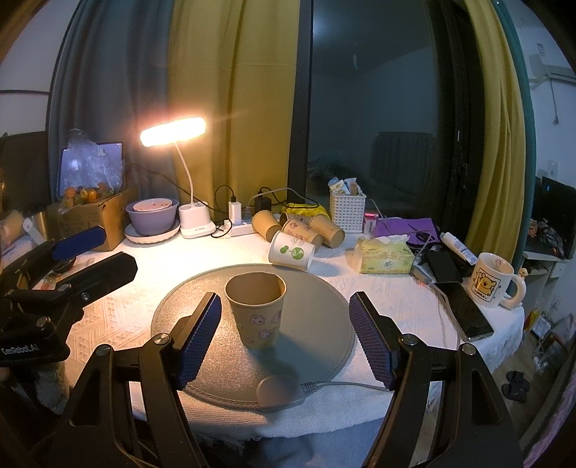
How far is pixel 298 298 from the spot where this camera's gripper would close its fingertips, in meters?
0.247

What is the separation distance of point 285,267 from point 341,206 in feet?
0.900

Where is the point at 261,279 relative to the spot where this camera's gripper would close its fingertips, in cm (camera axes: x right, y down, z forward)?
(-3.2, 2.1, 15.3)

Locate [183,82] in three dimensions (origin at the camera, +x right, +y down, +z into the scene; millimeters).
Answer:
(-271, -408, 442)

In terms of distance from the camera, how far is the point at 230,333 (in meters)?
0.282

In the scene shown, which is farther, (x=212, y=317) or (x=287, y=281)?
(x=287, y=281)

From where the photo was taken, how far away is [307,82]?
596 millimetres

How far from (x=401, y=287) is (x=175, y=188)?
25.53 inches

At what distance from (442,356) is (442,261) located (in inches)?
18.56

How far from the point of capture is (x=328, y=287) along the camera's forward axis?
1.291ft

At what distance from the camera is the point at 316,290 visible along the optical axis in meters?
0.386

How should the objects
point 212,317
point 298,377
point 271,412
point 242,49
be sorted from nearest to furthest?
point 212,317 < point 271,412 < point 298,377 < point 242,49

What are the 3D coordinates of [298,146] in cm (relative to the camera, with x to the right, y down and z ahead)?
(4.3, -28.4, 67.0)

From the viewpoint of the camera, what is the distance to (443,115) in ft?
2.654

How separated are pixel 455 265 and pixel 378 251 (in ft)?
0.706

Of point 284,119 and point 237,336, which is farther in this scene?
point 284,119

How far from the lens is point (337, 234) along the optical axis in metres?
0.536

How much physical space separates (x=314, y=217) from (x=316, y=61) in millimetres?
547

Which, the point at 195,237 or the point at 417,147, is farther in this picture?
the point at 417,147

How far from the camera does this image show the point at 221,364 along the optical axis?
23.1 cm

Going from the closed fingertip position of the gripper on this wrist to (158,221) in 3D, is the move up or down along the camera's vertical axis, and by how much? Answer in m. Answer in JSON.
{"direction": "up", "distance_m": 0.074}

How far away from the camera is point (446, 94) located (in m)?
0.740

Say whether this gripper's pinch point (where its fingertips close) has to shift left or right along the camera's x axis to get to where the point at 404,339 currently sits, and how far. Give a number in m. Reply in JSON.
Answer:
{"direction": "right", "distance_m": 0.045}

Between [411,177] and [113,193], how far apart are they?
119.7 cm

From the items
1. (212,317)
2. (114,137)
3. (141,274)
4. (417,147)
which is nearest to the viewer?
(212,317)

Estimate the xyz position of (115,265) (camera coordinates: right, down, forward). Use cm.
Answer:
(-9.4, 1.6, 9.5)

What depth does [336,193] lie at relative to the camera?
2.072ft
